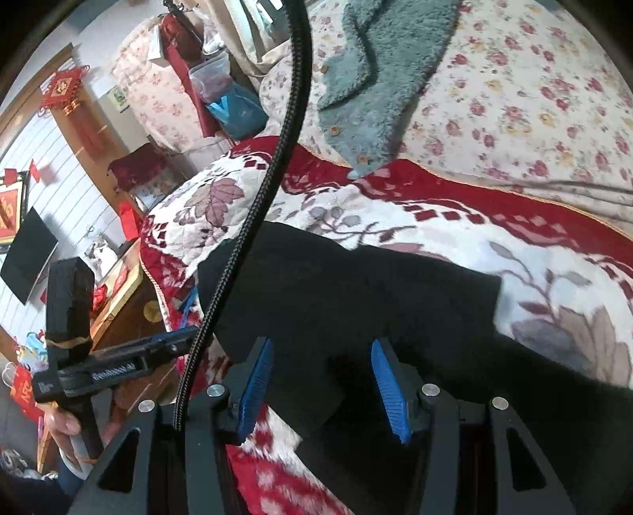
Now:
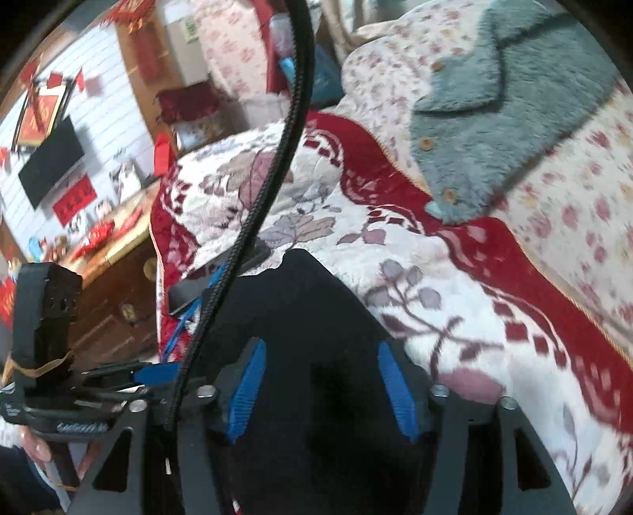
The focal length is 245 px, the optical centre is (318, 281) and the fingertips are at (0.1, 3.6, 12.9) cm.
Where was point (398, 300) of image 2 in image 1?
[329, 229]
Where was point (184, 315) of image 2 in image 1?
[187, 305]
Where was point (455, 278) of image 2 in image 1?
[370, 204]
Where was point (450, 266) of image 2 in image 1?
[364, 199]
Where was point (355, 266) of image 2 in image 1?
[294, 220]
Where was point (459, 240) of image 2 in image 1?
[367, 181]
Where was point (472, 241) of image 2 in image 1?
[379, 178]
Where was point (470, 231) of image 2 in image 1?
[376, 173]
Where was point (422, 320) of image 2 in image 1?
[347, 232]
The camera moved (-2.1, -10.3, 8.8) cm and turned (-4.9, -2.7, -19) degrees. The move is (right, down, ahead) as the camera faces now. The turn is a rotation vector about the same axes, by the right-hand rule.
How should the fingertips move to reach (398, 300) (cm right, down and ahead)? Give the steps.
Match in image 1: (329, 229)
Lens distortion: small
Without the rotation = (329, 229) rotated by (4.9, 2.7, 19) degrees = (361, 215)
Parallax in y = 215 - 300 = -85 px
Pixels from centre = 215 - 281 = -66 px
Depth = (focal length * move down - pixels from centre * move ahead) / parallax = (245 * (-10.3) - (-66) * 8.8) / (-85) = (-2523.5 - (-580.8)) / (-85) = -1942.7 / (-85) = 22.9 cm
Right of the camera ~ 7.8 cm
Down from the camera ~ 1.9 cm
Offset = (right, down, depth) - fingertips = (7.8, 1.9, 22.9) - (0.1, 3.6, 12.9) = (7.7, -1.7, 10.0) cm
Between the fingers? no
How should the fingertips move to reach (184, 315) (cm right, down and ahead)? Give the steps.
Match in image 1: (187, 305)
Lens distortion: too large to triangulate
Depth by eye ~ 27.4 cm
Right of the camera ~ -16.9 cm
Down from the camera ~ 4.3 cm
Offset = (right, down, depth) - fingertips = (-16.9, 4.3, 27.4) - (0.1, 3.6, 12.9) = (-17.0, 0.7, 14.5) cm
Between the fingers? no
